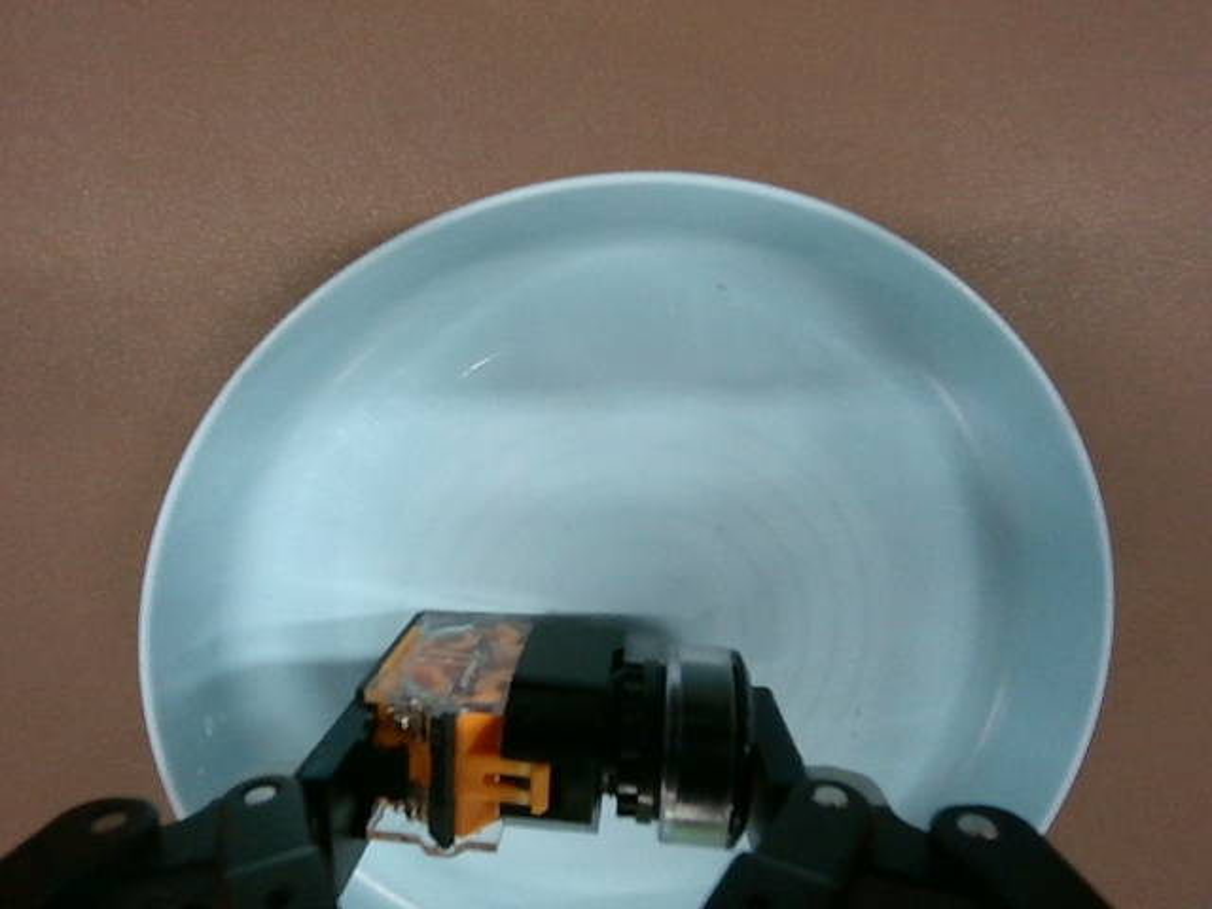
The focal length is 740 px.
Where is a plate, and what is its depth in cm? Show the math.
Location: (692, 402)
Edges: (171, 488), (1099, 504)
Apparent span = √((1099 − 171)² + (504 − 488)²) = 928 px
Physical span ≈ 17.3 cm
Distance = focal length × physical span / apparent span = 740 × 17.3 / 928 = 13.8 cm
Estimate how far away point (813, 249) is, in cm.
13.3
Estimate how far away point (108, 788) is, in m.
0.16
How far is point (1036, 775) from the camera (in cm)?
15.4
